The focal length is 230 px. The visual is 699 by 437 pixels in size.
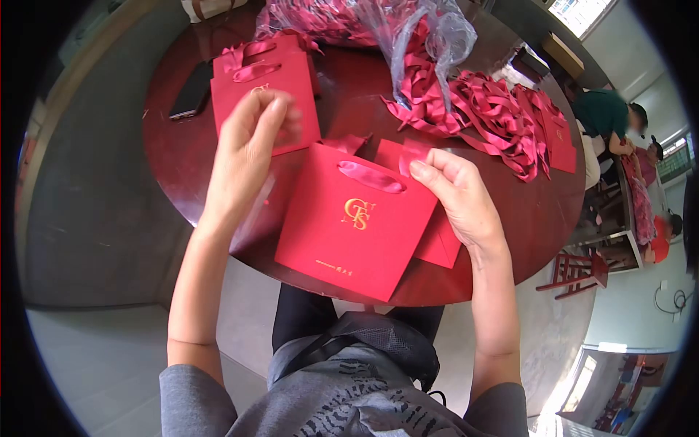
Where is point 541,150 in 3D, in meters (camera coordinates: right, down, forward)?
(0.391, -0.153, 0.346)

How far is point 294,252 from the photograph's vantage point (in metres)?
0.239

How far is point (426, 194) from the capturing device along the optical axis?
216mm

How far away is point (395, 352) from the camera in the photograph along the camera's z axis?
0.364m

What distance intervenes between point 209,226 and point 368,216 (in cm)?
14.9

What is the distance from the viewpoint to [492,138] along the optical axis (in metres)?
0.334

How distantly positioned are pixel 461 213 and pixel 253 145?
7.21 inches

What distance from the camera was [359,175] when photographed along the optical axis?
0.684ft

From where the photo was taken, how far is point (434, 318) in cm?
56.2

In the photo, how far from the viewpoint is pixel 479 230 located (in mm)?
183

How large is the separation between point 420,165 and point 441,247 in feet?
0.373

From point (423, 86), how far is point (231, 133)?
31.1 cm

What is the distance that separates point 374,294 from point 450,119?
275 mm

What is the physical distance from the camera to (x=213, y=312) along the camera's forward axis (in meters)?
0.215

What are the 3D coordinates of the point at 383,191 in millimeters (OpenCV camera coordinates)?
(23, -29, 214)

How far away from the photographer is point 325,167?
21.2 cm

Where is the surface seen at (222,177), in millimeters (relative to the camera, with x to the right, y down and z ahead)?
(-104, -34, 147)

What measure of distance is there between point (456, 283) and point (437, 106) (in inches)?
10.29
